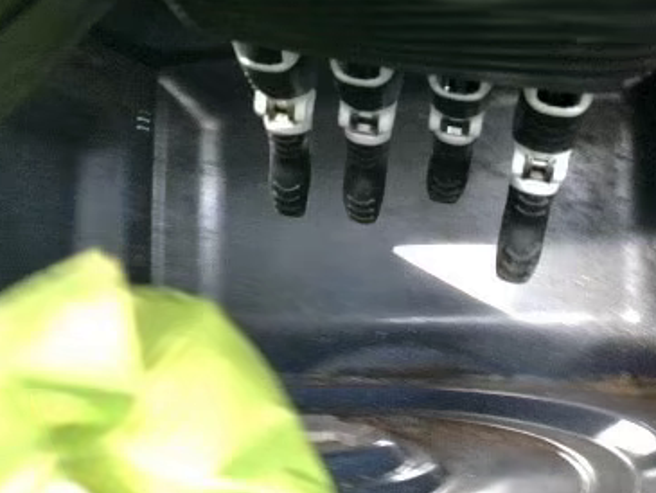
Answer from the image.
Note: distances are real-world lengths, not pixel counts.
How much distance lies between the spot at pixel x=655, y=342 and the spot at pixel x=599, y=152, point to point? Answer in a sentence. The spot at pixel x=655, y=342 and the spot at pixel x=599, y=152 are 0.102 meters apart.
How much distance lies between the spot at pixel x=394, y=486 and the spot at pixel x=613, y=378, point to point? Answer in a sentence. The spot at pixel x=394, y=486 and the spot at pixel x=613, y=378 are 0.160 meters apart.
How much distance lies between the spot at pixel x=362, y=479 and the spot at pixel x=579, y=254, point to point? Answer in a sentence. The spot at pixel x=362, y=479 and the spot at pixel x=579, y=254 are 0.192 meters apart.
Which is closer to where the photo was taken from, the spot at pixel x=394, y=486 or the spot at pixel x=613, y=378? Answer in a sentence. Between the spot at pixel x=394, y=486 and the spot at pixel x=613, y=378, the one closer to the camera is the spot at pixel x=394, y=486.
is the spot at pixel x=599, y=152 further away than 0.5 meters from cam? No
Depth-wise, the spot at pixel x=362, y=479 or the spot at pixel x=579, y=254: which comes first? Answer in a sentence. Between the spot at pixel x=362, y=479 and the spot at pixel x=579, y=254, the one more in the foreground is the spot at pixel x=362, y=479.
